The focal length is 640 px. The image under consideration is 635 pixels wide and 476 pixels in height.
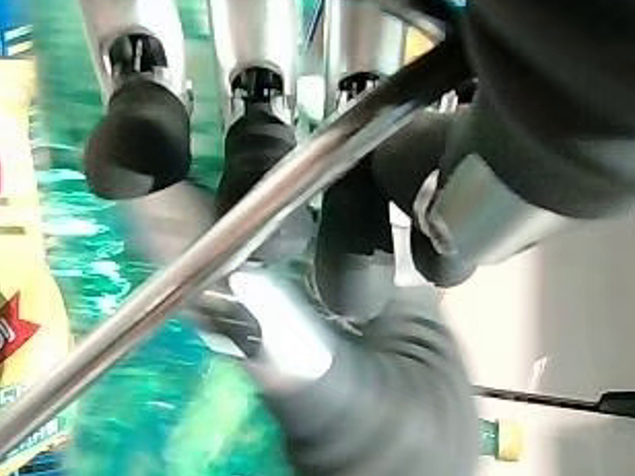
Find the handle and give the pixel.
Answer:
[106, 347]

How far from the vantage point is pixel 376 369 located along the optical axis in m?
0.226

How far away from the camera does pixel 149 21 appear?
0.121m

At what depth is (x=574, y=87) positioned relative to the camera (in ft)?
0.218

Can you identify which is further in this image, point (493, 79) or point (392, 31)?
point (392, 31)

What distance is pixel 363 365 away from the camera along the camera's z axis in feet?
0.736

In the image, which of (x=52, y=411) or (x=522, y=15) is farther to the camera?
(x=52, y=411)

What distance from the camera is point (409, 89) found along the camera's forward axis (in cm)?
8.9

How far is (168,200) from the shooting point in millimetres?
149

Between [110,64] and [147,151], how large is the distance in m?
0.021

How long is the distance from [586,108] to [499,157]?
0.017 metres

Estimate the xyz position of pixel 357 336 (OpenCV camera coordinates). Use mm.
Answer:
(14, 36, 233)

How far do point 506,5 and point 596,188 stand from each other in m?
0.028

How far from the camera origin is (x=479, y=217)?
0.323 ft

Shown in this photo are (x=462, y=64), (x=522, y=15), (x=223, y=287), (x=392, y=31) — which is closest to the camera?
(x=522, y=15)

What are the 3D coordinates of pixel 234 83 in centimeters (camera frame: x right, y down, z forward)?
(-1.9, -3.6, 14.8)

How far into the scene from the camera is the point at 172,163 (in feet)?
0.402

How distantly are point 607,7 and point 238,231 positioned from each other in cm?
5.1
